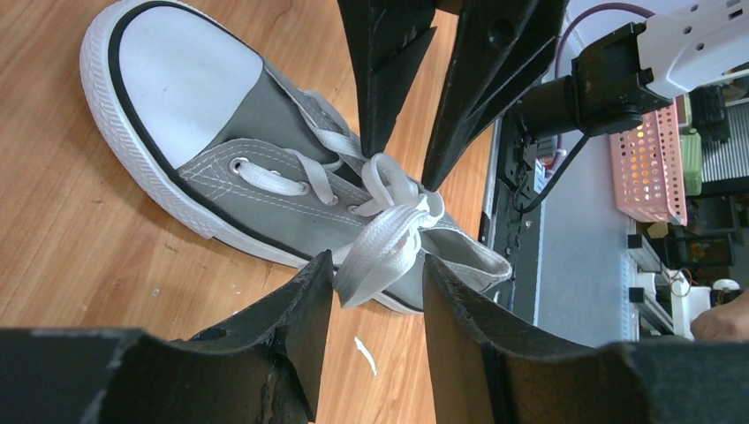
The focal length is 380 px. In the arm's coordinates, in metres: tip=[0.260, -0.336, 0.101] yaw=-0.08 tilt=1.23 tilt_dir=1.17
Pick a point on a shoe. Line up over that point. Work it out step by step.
Shoe: pixel (235, 146)
Spot straight below the gripper: (279, 269)
Offset right in the picture: about -0.043 m
Offset up in the picture: about 0.049 m
Picture right, in the arm's axes = (cos(yaw), sin(yaw)) = (cos(-0.08), sin(-0.08)) = (0.997, -0.080)
Picture up, in the arm's axes = (-sin(yaw), cos(yaw)) = (0.080, 0.997)
Move = offset right * picture right + offset up * picture up = -0.043 * (0.997, -0.080) + 0.049 * (0.080, 0.997) = (-0.039, 0.052) m
Target = tip + move = (0.260, -0.336) + (-0.039, 0.052) = (0.221, -0.284) m
Length of the move = sqrt((-0.039)^2 + 0.052^2) = 0.065 m
Already lined up (within 0.02 m)? 0.065 >= 0.02, so no
